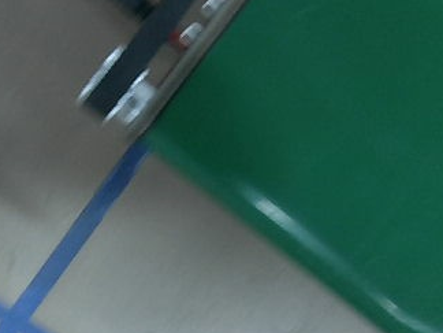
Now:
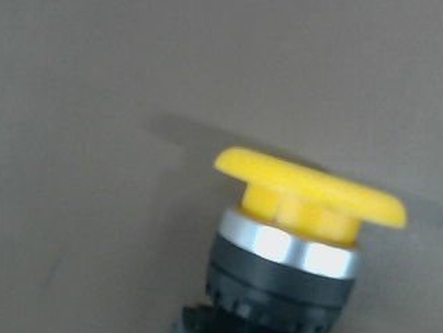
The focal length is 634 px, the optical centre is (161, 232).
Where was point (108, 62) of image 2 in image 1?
out of view
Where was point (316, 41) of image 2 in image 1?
out of view
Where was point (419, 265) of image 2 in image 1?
out of view
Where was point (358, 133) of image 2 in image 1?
out of view
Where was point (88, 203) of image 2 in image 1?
out of view
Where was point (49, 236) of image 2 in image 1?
out of view
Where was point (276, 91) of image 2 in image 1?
out of view
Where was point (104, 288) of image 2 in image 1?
out of view
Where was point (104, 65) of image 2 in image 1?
out of view
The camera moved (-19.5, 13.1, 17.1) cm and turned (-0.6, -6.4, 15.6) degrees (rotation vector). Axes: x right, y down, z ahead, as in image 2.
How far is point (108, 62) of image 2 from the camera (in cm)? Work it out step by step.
In image 1: out of view, so can't triangulate
Depth by eye ~ 13.9 cm
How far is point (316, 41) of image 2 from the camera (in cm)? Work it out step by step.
In image 1: out of view, so can't triangulate
Depth by eye ~ 14.2 cm
